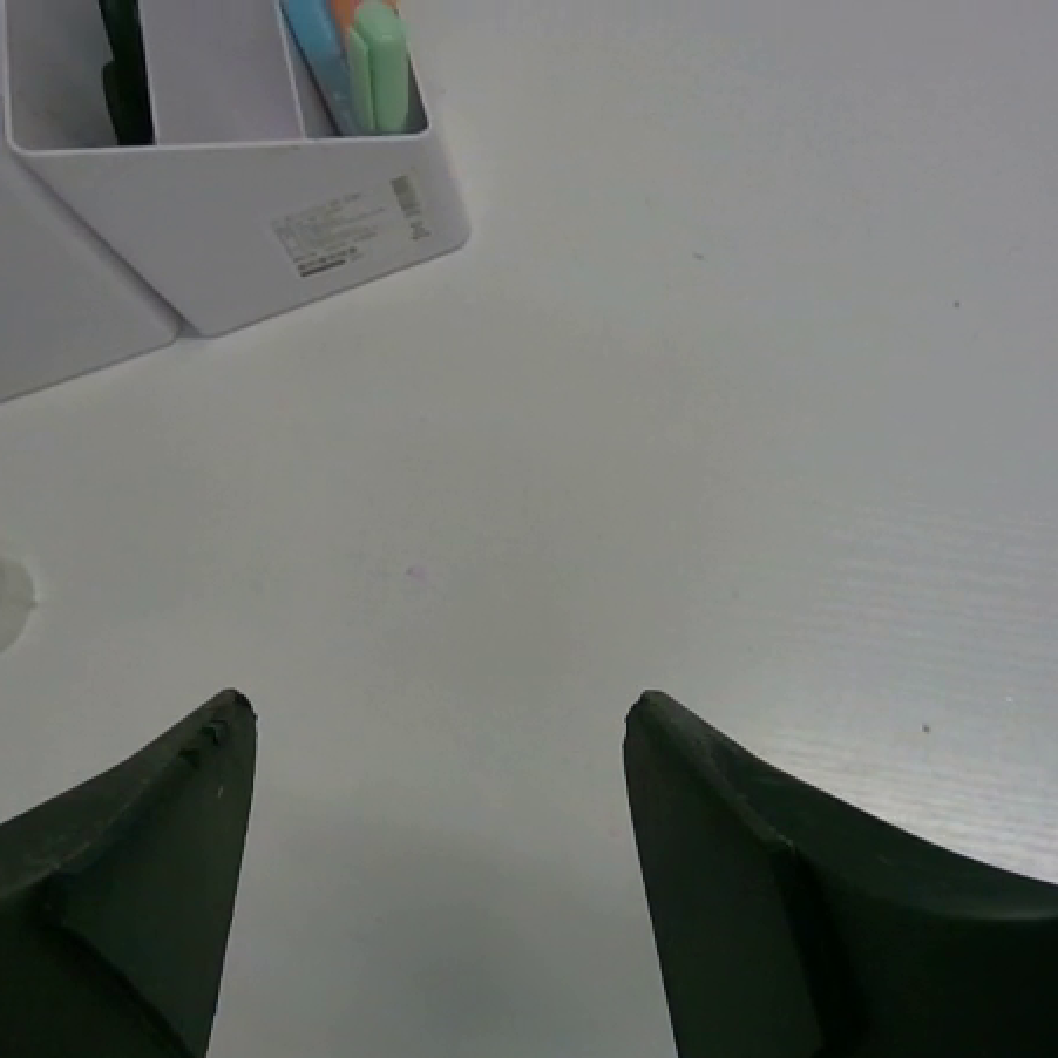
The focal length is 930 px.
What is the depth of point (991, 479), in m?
0.337
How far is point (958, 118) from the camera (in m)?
0.384
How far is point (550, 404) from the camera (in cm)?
39.3
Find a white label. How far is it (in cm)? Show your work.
Location: (374, 224)
Edge pixels: (288, 253), (423, 207)
Size in the image = sqrt((423 - 288)^2 + (253 - 207)^2) = 143 px
Actual size: about 6.3 cm
Depth = focal length * actual size / size in the image = 930 * 6.3 / 143 = 41.0 cm
